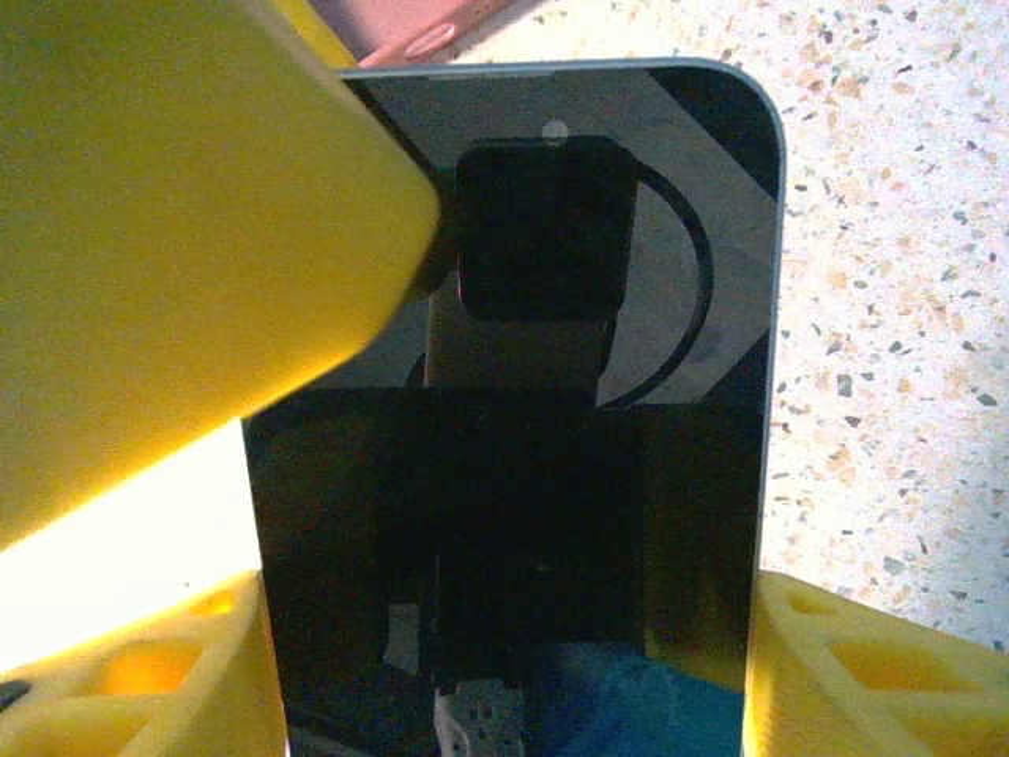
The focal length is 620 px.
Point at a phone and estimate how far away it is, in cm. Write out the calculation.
Position in the image: (510, 505)
Endpoints: (302, 390), (765, 423)
Apparent span = sqrt((765 - 302)**2 + (423 - 390)**2) = 464 px
Physical span ~ 6.1 cm
Distance = focal length * physical span / apparent span = 620 * 6.1 / 464 = 8.2 cm
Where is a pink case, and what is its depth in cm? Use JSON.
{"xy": [387, 32], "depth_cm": 13.0}
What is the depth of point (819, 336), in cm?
12.8
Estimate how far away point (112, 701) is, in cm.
6.1
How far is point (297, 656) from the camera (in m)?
0.09
